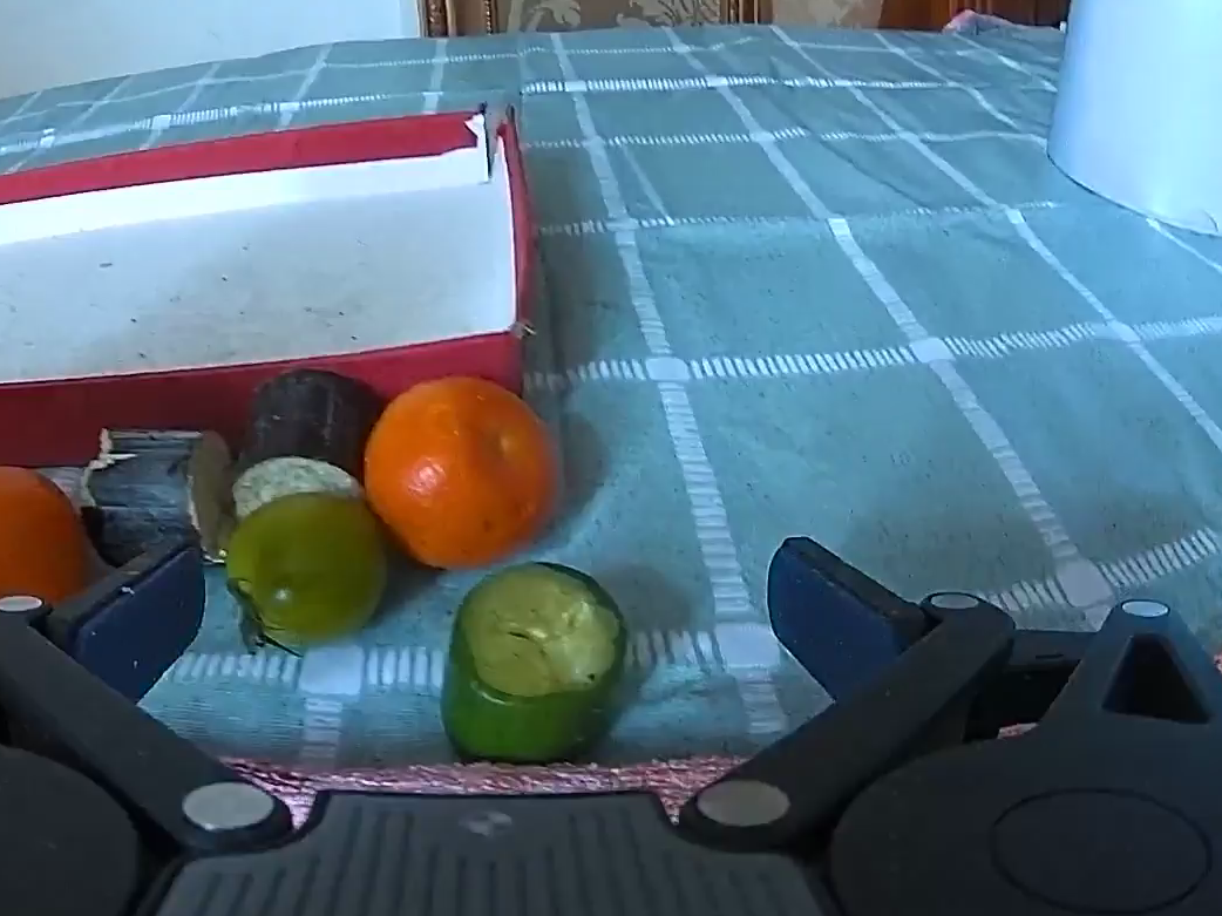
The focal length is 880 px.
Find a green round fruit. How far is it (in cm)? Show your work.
Position in the image: (310, 554)
Endpoints: (289, 495), (325, 639)
Size in pixels = sqrt((325 - 289)**2 + (639 - 495)**2) = 148 px
Real size ~ 3.0 cm
Distance from the camera = focal length * real size / size in pixels = 880 * 3.0 / 148 = 17.8 cm
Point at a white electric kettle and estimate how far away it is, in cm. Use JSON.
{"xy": [1183, 94], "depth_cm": 30.3}
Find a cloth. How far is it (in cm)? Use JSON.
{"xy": [825, 300], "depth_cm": 29.0}
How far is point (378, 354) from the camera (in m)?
0.22
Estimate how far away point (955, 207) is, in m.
0.35
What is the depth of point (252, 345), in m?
0.29
